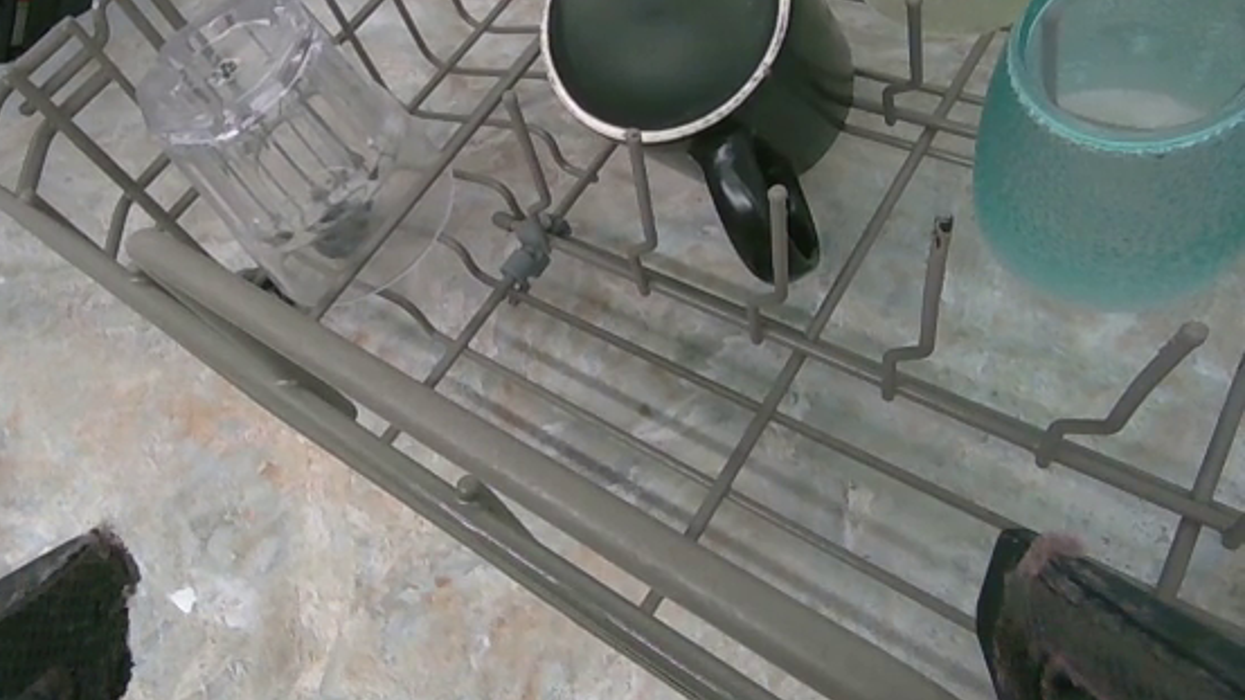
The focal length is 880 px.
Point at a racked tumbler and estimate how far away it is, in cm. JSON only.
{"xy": [266, 124], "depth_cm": 27.3}
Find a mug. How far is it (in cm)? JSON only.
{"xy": [672, 1], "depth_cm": 26.4}
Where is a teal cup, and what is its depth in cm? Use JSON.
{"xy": [1133, 147], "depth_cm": 19.4}
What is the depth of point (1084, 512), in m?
0.261
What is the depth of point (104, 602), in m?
0.090
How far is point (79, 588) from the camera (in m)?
0.085
